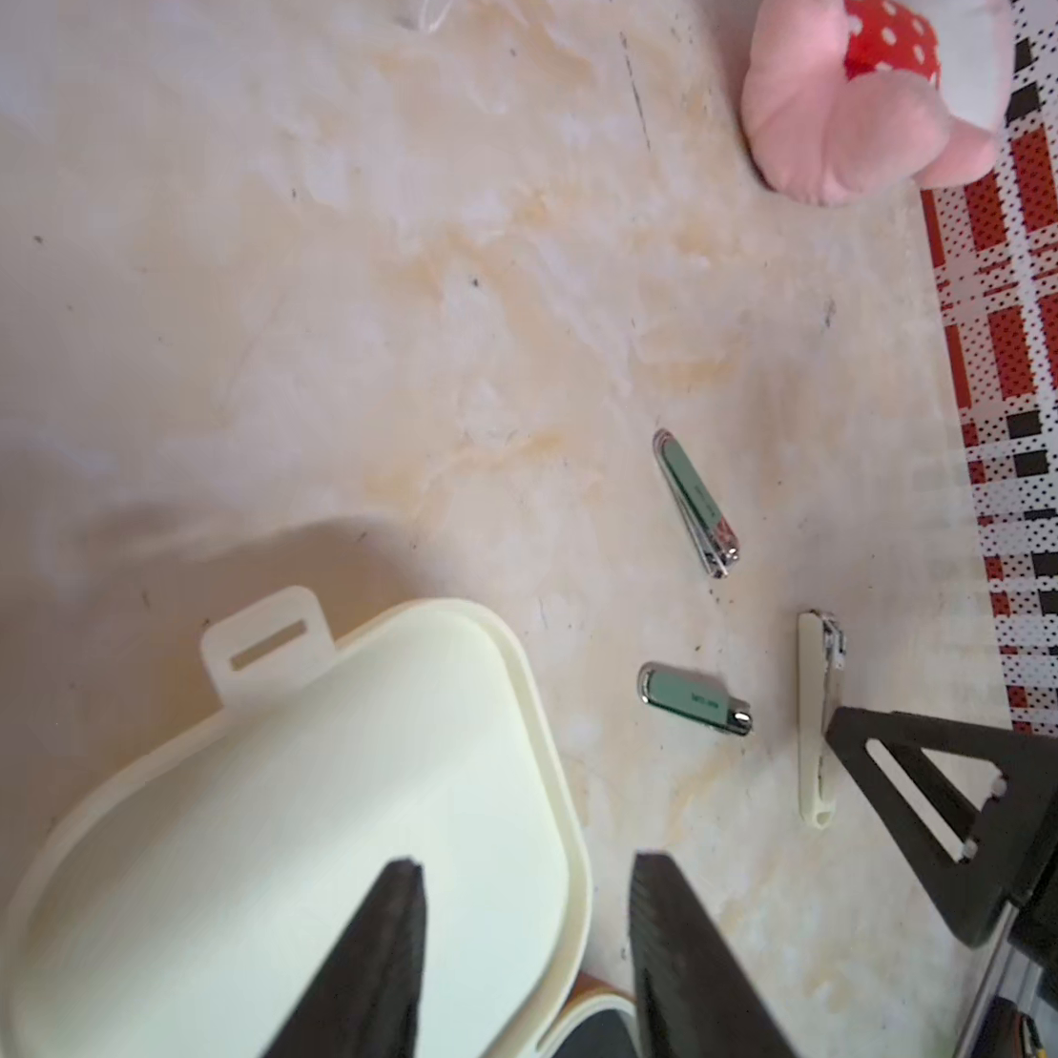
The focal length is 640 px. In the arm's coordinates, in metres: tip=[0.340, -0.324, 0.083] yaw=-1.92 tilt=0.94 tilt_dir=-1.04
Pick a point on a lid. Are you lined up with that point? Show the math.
Lid: pixel (293, 854)
Spot straight below the gripper: (335, 819)
Offset right in the image ~ -0.009 m
Offset up in the image ~ -0.005 m
Image right, in the arm's axes = (cos(yaw), sin(yaw)) = (cos(-1.92), sin(-1.92)) = (-0.342, -0.940)
Image up, in the arm's axes = (-sin(yaw), cos(yaw)) = (0.940, -0.342)
Move = offset right * image right + offset up * image up = -0.009 * (-0.342, -0.940) + (-0.005) * (0.940, -0.342) = (-0.002, 0.010) m
Target = tip + move = (0.340, -0.324) + (-0.002, 0.010) = (0.338, -0.314) m
Distance to move = sqrt((-0.002)**2 + 0.010**2) = 0.010 m
Lined up (within 0.02 m)? 0.010 < 0.02, so yes
